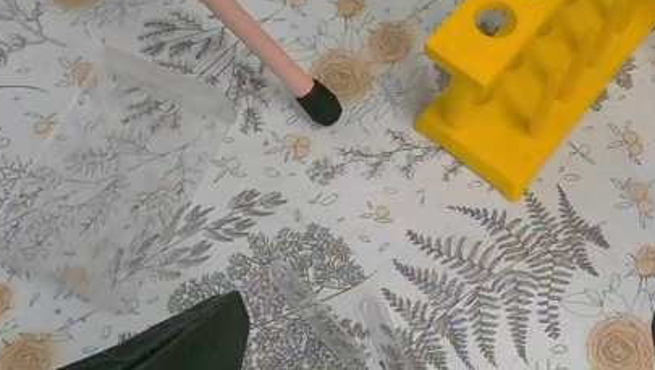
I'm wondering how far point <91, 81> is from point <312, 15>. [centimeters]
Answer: 14.1
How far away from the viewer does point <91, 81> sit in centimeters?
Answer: 46.1
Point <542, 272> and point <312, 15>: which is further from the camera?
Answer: point <312, 15>
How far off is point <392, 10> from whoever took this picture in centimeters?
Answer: 46.1
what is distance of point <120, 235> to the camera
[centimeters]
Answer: 42.2
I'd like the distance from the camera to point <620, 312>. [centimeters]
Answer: 37.4
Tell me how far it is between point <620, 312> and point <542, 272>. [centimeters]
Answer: 5.0
